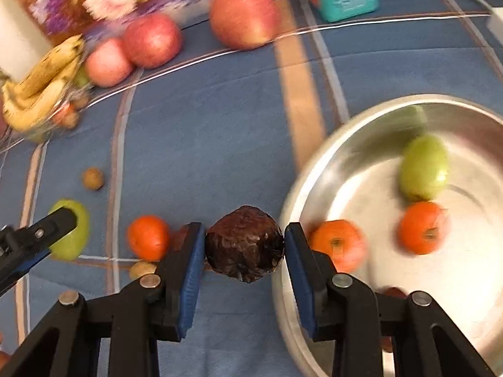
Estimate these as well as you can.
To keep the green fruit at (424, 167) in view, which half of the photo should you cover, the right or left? left
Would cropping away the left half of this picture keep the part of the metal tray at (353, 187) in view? yes
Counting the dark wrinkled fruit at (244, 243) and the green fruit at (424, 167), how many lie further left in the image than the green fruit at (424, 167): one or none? one
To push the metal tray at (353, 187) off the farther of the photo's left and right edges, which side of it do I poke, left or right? right
